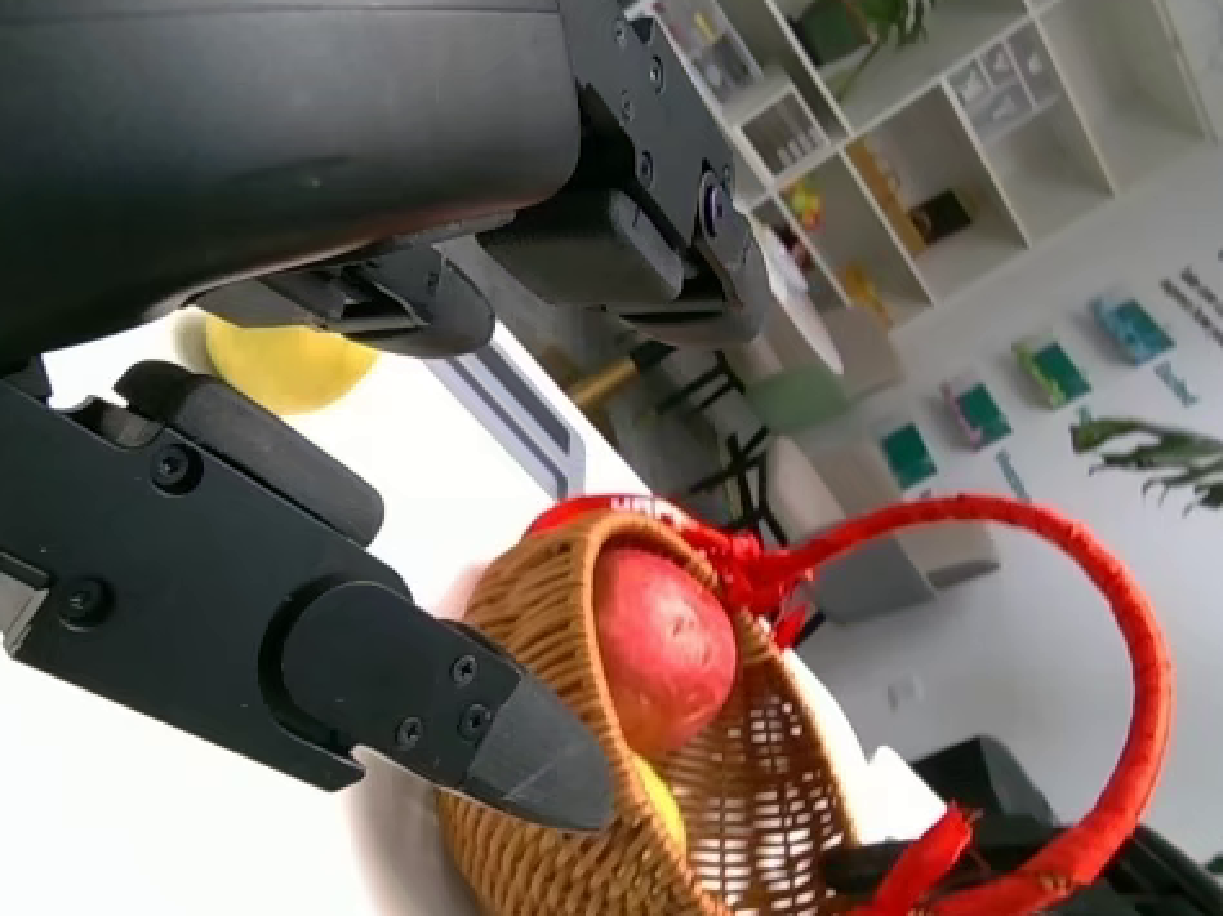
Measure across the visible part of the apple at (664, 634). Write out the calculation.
Physical size ≈ 6.8 cm
Opposite edges: (643, 549), (690, 739)
Size in pixels = √((690 − 643)² + (739 − 549)²) = 196 px
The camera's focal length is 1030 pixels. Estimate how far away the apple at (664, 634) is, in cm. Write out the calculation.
Depth = focal length × physical size ÷ size in pixels = 1030 × 6.8 ÷ 196 = 35.7 cm
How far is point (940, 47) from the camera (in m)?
3.692
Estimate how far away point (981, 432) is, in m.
3.566
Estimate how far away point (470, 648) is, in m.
0.111
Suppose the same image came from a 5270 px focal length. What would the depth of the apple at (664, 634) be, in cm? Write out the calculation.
Depth = focal length × physical size ÷ size in pixels = 5270 × 6.8 ÷ 196 = 182.8 cm
